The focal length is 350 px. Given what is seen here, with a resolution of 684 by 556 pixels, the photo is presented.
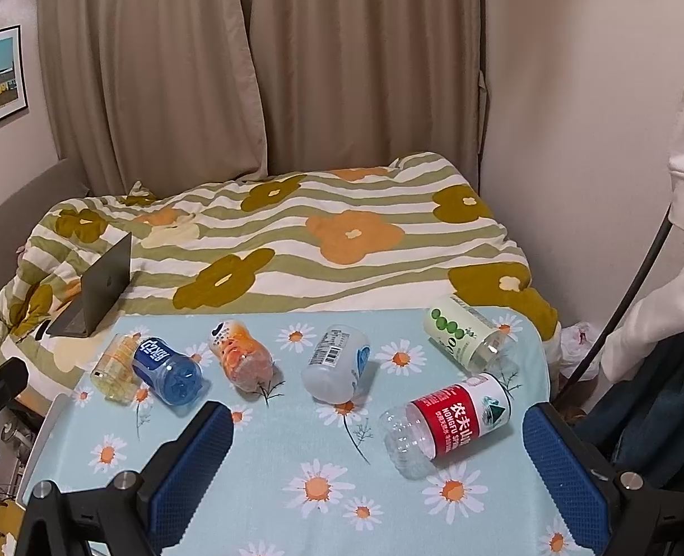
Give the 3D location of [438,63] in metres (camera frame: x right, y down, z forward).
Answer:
(0.404, -0.980, 1.288)

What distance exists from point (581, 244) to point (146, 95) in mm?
1886

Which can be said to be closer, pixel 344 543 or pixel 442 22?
pixel 344 543

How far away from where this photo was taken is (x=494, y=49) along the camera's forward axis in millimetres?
1074

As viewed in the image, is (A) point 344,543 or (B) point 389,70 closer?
(A) point 344,543

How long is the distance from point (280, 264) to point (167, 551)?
0.720 meters

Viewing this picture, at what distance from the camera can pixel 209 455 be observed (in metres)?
0.090

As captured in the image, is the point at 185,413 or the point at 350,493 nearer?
the point at 350,493

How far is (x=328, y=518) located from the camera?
26.8 centimetres

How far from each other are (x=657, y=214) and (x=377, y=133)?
1280 mm

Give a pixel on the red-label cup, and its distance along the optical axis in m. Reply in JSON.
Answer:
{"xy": [445, 425], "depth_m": 0.280}

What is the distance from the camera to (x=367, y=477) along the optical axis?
0.300 meters

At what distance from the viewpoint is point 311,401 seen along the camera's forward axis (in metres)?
0.382

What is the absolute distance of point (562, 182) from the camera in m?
0.821

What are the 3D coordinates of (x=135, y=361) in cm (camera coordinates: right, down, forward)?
(-27.7, 10.3, 38.7)

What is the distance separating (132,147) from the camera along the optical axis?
1500mm

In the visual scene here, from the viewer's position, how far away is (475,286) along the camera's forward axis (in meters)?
0.626

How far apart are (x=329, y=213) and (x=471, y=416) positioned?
899mm
